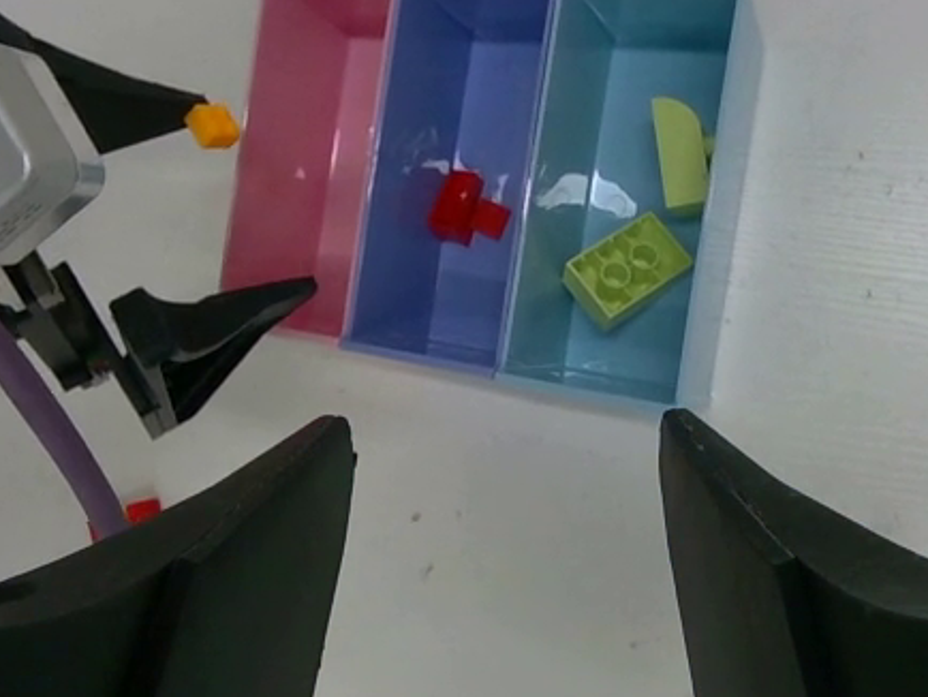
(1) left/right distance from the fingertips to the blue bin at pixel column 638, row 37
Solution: right 55 millimetres
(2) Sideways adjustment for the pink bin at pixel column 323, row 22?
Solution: left 100 millimetres
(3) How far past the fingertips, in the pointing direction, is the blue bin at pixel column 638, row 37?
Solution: about 270 millimetres
